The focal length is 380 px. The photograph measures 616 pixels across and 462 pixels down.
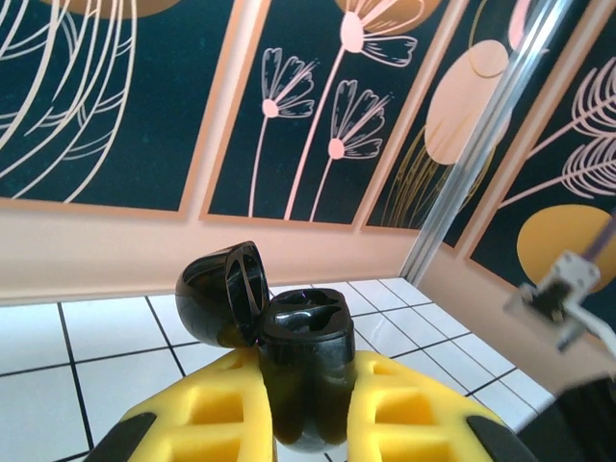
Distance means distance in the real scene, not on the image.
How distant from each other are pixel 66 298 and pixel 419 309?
61.9cm

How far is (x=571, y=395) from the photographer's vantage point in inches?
7.97

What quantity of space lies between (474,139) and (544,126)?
0.13 m

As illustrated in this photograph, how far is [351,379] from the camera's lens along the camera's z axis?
2.97 inches

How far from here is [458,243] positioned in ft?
2.90

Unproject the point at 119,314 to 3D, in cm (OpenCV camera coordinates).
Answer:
(-22.7, 9.9, 46.1)

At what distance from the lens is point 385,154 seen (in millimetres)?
704

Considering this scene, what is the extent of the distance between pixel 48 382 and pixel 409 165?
2.183 feet

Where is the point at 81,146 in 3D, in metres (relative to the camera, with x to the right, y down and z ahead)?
(-0.243, -0.093, 0.409)

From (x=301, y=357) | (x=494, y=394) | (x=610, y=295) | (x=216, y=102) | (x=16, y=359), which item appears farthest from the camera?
(x=610, y=295)

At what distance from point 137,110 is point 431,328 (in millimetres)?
615

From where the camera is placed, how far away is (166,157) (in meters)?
0.47

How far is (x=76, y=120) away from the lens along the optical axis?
0.40 meters

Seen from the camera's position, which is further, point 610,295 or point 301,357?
point 610,295

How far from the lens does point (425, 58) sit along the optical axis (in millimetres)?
641

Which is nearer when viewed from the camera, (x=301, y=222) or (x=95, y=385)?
(x=95, y=385)

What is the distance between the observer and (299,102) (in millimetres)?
540
